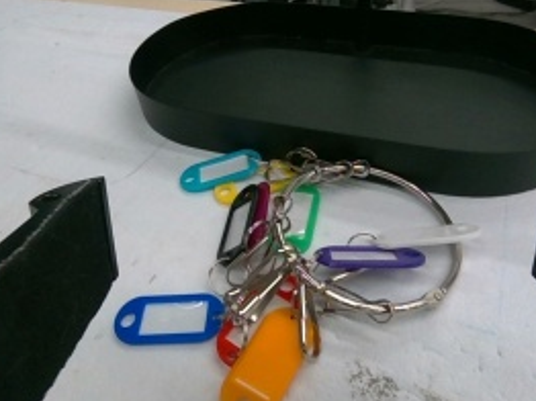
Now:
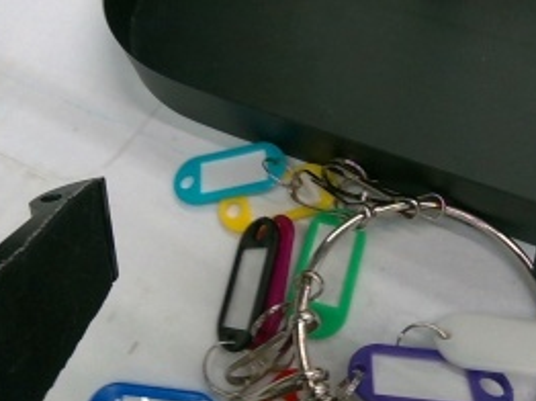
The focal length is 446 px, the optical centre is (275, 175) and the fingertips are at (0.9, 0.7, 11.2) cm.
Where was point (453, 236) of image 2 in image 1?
[381, 193]
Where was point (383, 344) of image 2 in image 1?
[338, 246]
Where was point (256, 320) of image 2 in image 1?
[246, 234]
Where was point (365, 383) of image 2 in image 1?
[325, 257]
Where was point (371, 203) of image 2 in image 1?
[320, 165]
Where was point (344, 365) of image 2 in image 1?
[311, 255]
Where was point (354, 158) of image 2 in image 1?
[308, 145]
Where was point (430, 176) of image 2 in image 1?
[359, 149]
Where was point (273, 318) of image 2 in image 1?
[259, 230]
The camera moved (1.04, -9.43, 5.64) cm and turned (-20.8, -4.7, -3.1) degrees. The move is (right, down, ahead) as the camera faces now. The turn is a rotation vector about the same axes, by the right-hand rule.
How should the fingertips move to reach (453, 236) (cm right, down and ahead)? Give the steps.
In image 1: (381, 193)
Lens distortion: small
Without the rotation = (381, 193) rotated by (20.8, 4.7, 3.1) degrees = (431, 32)
Disparity in y = 32 - 236 = -204 px
Pixels from centre = 32 - 175 = -143 px
Depth = (focal length * move down - pixels from centre * move ahead) / disparity = (446 * (-9.43) - (-143) * 5.64) / (-204) = (-4205.78 - (-806.52)) / (-204) = -3399.26 / (-204) = 16.7 cm
Right of the camera = (x - centre x) * depth / focal length = (453 - 275) * 16.7 / 446 = 6.7 cm
Down from the camera = (y - centre y) * depth / focal length = (236 - 175) * 16.7 / 446 = 2.3 cm
Offset = (right, down, depth) - fingertips = (6.7, 2.3, 16.7) - (0.9, 0.7, 11.2) = (5.8, 1.6, 5.5) cm
Is that point where the fingertips would close? no
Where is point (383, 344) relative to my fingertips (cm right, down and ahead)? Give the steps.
In image 1: (338, 246)
Lens distortion: small
Without the rotation = (338, 246) rotated by (20.8, 4.7, 3.1) degrees = (377, 86)
Disparity in y = 86 - 344 = -258 px
Pixels from centre = 86 - 175 = -89 px
Depth = (focal length * move down - pixels from centre * move ahead) / disparity = (446 * (-9.43) - (-89) * 5.64) / (-258) = (-4205.78 - (-501.96)) / (-258) = -3703.82 / (-258) = 14.4 cm
Right of the camera = (x - centre x) * depth / focal length = (383 - 275) * 14.4 / 446 = 3.5 cm
Down from the camera = (y - centre y) * depth / focal length = (344 - 175) * 14.4 / 446 = 5.5 cm
Offset = (right, down, depth) - fingertips = (3.5, 5.5, 14.4) - (0.9, 0.7, 11.2) = (2.6, 4.8, 3.2) cm
Is that point where the fingertips would close? no
